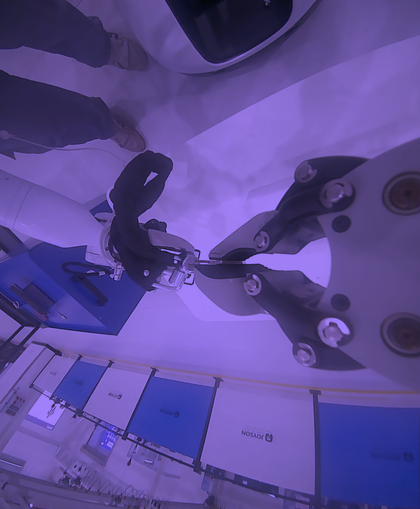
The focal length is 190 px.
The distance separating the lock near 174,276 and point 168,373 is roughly 4117 millimetres.
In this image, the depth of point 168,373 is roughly 3630 millimetres.
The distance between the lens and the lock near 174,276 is 206 millimetres.
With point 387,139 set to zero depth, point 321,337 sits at -216 millimetres.
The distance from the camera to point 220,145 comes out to 359 millimetres.
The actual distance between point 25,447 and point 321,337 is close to 7258 millimetres.
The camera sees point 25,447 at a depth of 3810 millimetres.
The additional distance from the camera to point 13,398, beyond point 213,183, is 3699 millimetres.
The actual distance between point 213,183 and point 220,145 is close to 74 millimetres.
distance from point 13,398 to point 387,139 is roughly 7277 millimetres
